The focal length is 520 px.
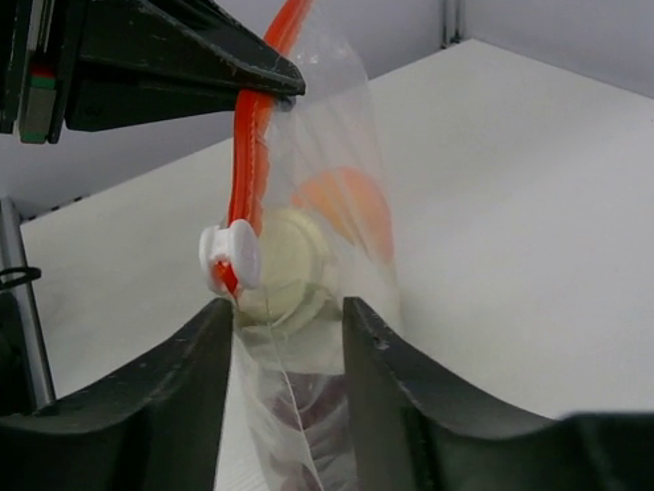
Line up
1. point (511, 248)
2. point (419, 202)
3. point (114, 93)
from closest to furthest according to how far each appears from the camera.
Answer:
point (114, 93), point (511, 248), point (419, 202)

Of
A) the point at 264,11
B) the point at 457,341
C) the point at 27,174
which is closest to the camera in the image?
the point at 457,341

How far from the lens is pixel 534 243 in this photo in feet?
1.52

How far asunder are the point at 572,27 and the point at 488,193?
0.32 metres

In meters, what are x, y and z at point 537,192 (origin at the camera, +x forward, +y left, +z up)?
(0.514, -0.205, 0.052)

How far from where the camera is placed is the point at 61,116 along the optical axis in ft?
0.52

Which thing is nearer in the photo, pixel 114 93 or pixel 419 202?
pixel 114 93

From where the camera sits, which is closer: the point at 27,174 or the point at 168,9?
the point at 168,9

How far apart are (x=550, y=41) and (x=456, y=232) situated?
0.41 meters

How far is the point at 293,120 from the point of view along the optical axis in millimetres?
198

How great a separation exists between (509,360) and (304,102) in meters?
0.26

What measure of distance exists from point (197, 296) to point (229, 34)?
0.32 metres

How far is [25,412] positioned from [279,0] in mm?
582

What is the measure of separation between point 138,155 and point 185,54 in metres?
0.59

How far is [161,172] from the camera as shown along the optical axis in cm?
63.7

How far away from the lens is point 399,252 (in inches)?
18.71

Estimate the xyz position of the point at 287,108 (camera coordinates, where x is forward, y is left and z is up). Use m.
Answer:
(0.193, 0.015, 0.051)

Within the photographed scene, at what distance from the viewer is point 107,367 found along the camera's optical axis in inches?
16.40

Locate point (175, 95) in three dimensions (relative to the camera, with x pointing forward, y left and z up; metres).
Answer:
(0.172, 0.051, 0.051)

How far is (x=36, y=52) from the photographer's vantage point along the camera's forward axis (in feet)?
0.47

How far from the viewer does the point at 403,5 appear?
2.641ft

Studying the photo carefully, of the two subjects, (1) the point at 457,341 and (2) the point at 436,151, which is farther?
(2) the point at 436,151

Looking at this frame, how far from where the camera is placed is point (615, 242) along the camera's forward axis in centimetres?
45.0
